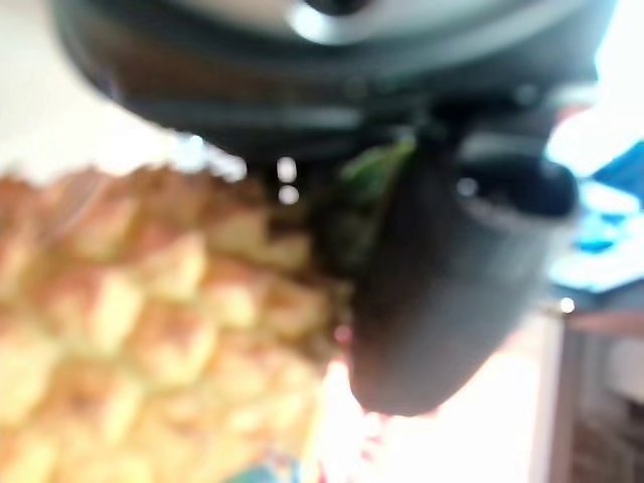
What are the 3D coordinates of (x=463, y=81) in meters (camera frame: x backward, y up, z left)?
(-0.046, 0.026, -0.019)

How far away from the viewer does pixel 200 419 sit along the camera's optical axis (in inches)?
2.51

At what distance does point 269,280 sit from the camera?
6.7cm

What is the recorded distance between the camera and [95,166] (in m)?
0.067

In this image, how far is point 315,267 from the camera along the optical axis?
73 mm

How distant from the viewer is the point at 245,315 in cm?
6.3

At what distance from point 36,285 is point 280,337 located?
0.046m

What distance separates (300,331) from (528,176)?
5.2 centimetres

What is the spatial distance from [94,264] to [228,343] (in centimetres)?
3.0

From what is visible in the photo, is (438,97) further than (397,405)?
No

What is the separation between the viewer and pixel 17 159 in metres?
0.164

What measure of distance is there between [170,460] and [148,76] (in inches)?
2.90

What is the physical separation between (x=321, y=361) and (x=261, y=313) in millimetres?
19

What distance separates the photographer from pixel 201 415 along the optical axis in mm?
63

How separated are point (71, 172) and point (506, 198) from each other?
0.087 m

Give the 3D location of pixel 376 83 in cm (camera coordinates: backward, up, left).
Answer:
(-4.7, 2.6, -0.6)

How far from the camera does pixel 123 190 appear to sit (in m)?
0.065

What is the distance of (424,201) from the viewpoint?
48 mm

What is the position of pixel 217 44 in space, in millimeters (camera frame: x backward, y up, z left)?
(-42, 29, 17)

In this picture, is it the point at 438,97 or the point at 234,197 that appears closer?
the point at 438,97
